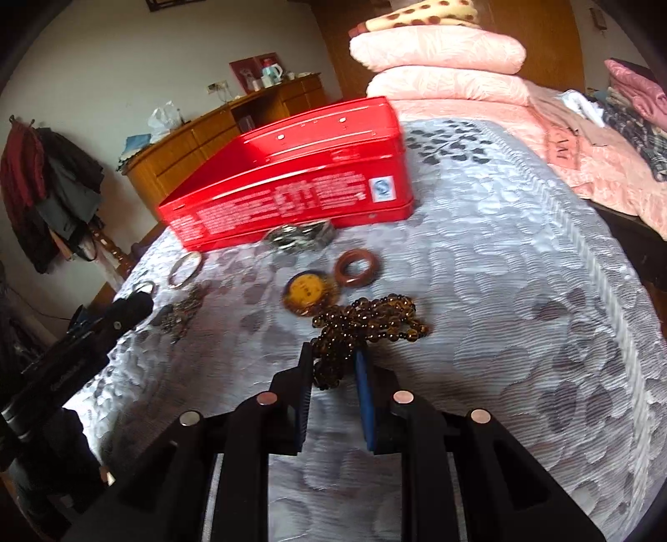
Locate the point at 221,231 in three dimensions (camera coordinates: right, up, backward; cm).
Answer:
(-10.6, 5.0, -22.3)

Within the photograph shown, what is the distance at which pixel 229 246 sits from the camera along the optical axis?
0.783ft

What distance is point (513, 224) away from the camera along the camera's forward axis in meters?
0.153

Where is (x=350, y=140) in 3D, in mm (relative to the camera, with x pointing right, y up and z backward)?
(26, 219, -347)

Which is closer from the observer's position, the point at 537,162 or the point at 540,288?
the point at 540,288

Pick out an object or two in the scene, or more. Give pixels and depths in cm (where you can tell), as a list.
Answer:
- brown bead necklace [367,321]
- amber pendant [309,292]: 15.8 cm

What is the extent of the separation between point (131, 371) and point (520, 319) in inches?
11.28

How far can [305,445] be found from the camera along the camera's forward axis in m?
0.101

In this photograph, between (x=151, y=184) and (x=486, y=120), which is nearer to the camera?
(x=486, y=120)

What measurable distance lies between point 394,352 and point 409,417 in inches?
2.25

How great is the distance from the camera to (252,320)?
16.5 centimetres

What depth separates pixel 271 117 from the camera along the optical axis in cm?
200.5

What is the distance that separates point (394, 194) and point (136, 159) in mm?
1641

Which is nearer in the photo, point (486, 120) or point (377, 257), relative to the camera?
point (377, 257)

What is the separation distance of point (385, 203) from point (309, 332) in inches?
4.30

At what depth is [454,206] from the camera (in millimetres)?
186

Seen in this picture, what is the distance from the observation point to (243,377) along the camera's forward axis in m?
0.136

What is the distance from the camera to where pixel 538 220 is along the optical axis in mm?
149
